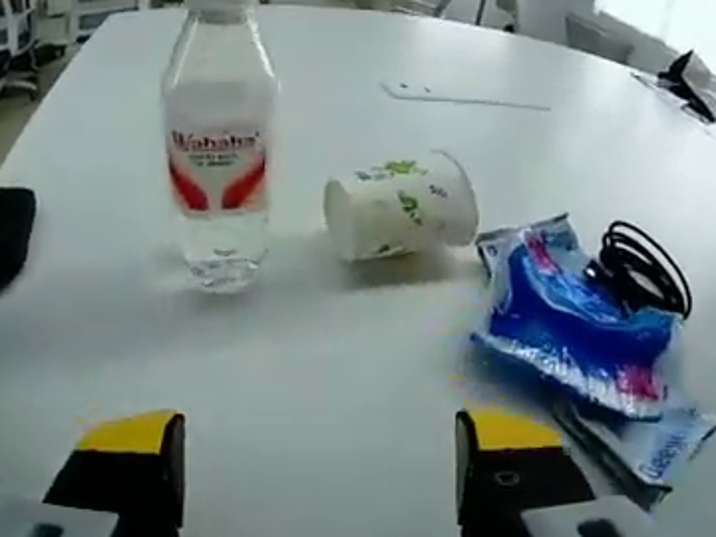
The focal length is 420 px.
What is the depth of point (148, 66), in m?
0.523
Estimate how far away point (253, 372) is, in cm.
20.6
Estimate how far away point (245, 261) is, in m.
0.231
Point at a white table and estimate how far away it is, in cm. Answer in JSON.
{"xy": [329, 353], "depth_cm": 22.0}
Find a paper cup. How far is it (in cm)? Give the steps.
Location: (400, 207)
Edges: (391, 162), (409, 253)
Span in pixels = sqrt((409 - 391)^2 + (253 - 162)^2) = 93 px
Physical span: about 5.8 cm
Depth = focal length * physical span / span in pixels = 420 * 5.8 / 93 = 26.2 cm
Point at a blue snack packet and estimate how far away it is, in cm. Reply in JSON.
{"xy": [577, 323], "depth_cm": 20.3}
